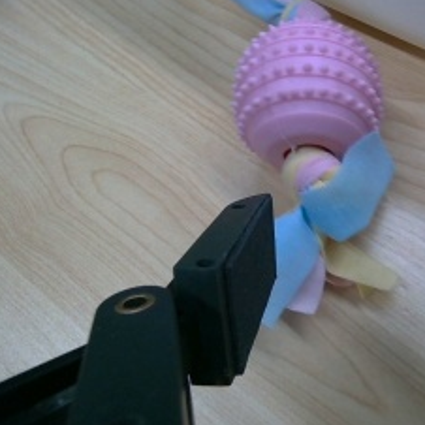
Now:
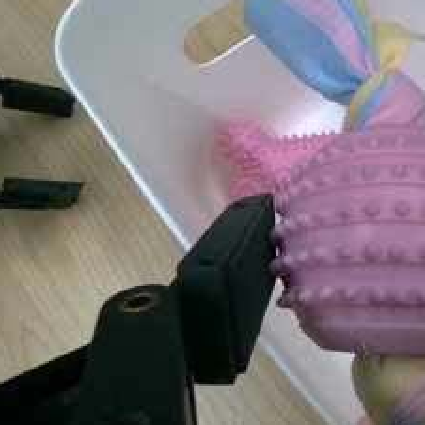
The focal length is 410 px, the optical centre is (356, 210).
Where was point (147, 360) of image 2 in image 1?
on the gripper
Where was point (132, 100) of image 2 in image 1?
out of view
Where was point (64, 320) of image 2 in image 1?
[23, 60]
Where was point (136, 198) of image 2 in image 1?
out of view
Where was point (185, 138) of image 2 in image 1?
out of view
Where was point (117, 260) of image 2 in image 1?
[77, 4]
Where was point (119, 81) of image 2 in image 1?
out of view
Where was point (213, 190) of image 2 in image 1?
out of view
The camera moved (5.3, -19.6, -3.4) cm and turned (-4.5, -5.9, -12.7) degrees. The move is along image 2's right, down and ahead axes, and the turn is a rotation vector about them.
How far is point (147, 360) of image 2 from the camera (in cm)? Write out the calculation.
Match in image 1: it moves with the camera, so can't triangulate
Depth by eye ≈ 5.3 cm
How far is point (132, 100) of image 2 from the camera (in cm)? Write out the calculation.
Match in image 1: out of view, so can't triangulate
Depth by eye ≈ 18.2 cm
